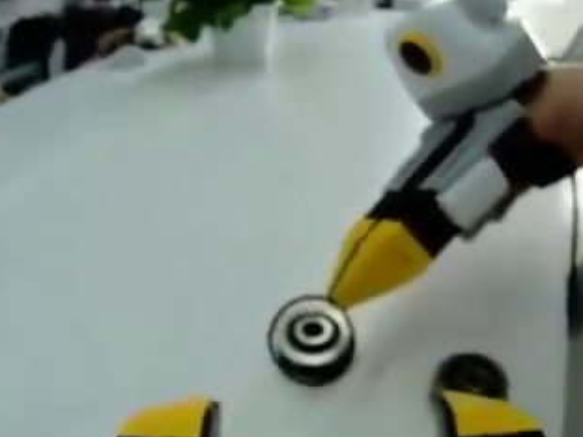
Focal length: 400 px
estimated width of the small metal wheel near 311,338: 4.5 centimeters
